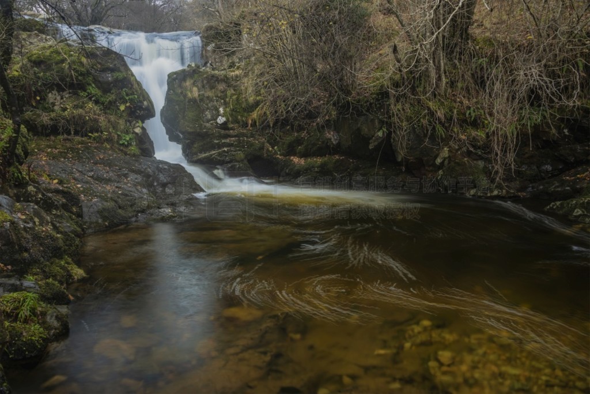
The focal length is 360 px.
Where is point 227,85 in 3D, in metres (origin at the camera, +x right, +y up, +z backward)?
(-2.27, 3.75, -12.24)

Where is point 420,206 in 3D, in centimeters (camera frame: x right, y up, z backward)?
(261, -20, -756)

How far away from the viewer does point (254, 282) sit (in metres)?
4.12

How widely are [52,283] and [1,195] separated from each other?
5.08ft

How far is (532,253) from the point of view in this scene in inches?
193

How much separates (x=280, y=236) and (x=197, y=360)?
3.13 meters

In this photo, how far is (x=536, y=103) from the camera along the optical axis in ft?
25.1

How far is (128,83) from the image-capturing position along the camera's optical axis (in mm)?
10984

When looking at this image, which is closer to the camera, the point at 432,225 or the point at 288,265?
the point at 288,265

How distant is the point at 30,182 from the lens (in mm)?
5539

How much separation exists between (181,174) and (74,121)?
10.1 ft

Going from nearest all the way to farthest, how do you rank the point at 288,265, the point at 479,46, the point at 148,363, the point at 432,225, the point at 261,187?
the point at 148,363 → the point at 288,265 → the point at 432,225 → the point at 479,46 → the point at 261,187

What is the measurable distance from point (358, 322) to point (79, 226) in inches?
192

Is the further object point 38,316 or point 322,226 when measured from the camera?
point 322,226

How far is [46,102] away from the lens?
9266 mm

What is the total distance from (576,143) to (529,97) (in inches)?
52.6

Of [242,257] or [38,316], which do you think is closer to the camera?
[38,316]

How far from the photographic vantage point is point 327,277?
420 cm

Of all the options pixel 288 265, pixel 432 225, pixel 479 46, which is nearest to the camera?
pixel 288 265

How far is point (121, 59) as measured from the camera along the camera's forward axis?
37.3ft

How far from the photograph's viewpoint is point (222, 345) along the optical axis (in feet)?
9.78

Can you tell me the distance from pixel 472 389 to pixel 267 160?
913 cm

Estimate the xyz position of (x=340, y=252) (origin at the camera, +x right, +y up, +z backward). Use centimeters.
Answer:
(64, -77, -507)
